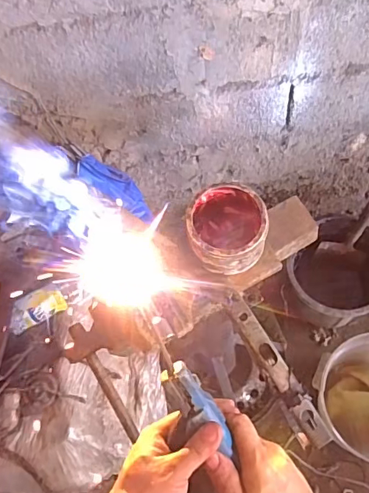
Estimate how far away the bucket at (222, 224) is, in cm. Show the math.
Edge pixels: (228, 183), (228, 275)
Actual size ≈ 12.3 cm
Apparent size = 275 - 183 = 92 px
Focal length ≈ 460 px
Depth = focal length · actual size / apparent size = 460 · 12.3 / 92 = 61.5 cm
